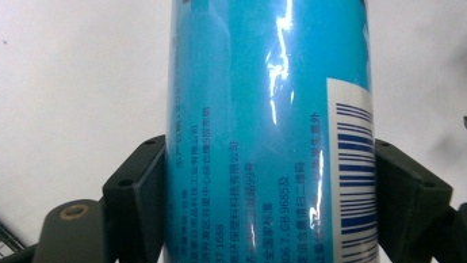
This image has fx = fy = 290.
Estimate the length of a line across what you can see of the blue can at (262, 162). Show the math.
Actual size: about 5.7 cm
Opposite edges: (168, 162), (372, 162)
Size in the image = 372 - 168 = 204 px
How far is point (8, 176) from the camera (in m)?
0.20
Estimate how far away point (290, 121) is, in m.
0.07
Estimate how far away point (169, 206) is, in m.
0.08
